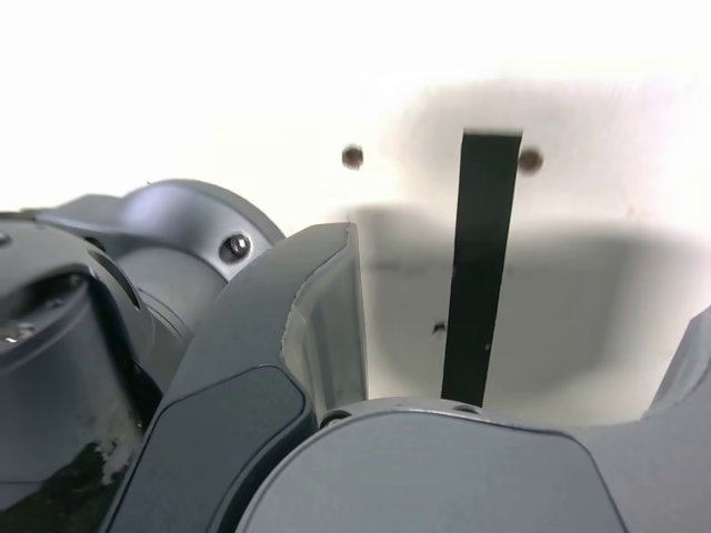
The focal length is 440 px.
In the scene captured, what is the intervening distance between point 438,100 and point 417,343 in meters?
0.106

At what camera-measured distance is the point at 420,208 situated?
0.170 metres

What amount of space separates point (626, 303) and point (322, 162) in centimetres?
13.2

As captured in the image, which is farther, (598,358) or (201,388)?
(598,358)

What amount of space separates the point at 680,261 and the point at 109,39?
231mm

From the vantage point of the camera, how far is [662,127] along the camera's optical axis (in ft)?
0.456

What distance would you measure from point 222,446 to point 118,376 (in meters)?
0.077

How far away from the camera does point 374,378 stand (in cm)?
21.7

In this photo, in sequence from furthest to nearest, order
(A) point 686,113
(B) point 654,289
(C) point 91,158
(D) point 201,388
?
(C) point 91,158 > (B) point 654,289 > (A) point 686,113 > (D) point 201,388

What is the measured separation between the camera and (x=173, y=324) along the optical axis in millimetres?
152

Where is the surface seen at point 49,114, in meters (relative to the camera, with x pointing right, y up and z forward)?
(-0.133, 0.067, 0.189)

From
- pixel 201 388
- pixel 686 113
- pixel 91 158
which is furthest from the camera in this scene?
pixel 91 158

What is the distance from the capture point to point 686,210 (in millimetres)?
149

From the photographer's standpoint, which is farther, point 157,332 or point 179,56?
point 179,56

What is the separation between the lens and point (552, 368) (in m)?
0.191

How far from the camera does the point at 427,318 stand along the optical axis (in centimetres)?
19.4

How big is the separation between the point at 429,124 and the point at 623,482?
0.130 meters

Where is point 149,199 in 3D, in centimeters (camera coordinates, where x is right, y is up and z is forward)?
(-8.5, 2.9, 18.2)

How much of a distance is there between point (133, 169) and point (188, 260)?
0.178 ft

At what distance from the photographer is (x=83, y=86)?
179mm

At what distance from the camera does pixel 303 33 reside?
0.151 m

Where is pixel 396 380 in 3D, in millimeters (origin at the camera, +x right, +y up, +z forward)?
(22, -56, 215)

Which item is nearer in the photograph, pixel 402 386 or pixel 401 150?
pixel 401 150
